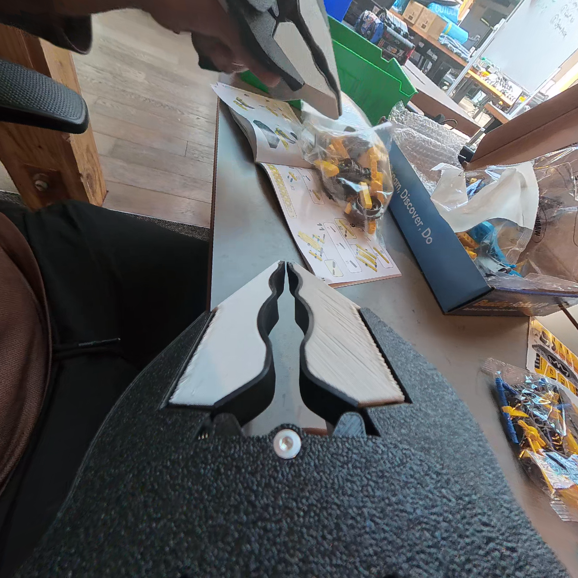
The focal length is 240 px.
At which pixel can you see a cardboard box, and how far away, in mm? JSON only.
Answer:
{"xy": [531, 131], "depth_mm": 444}

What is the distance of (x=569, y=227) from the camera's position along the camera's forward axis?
0.259 meters

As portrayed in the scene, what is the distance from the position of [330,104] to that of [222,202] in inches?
5.71

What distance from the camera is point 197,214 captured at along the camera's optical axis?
1.111 m

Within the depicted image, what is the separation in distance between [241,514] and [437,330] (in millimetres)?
278

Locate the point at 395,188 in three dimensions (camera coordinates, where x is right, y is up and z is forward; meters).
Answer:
(0.155, 0.147, 0.353)

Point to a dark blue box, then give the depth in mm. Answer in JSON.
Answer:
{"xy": [438, 250], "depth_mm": 288}

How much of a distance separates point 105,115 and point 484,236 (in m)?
1.710

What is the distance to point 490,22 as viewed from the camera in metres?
4.082

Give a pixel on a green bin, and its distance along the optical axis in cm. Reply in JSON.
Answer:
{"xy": [369, 71], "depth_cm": 37.8}

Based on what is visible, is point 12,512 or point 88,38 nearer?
point 12,512

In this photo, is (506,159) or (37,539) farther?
(506,159)

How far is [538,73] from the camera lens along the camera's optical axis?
238.6 cm

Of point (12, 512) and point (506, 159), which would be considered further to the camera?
point (506, 159)

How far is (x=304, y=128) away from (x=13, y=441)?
1.221 ft

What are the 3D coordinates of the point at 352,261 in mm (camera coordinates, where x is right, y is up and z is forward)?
(69, 30, 265)

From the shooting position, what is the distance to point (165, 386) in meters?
0.067

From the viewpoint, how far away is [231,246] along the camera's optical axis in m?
0.214

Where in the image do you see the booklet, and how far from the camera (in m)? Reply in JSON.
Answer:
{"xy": [328, 241], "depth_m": 0.267}

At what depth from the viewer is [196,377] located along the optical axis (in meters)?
0.070

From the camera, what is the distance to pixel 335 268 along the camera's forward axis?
0.248 metres
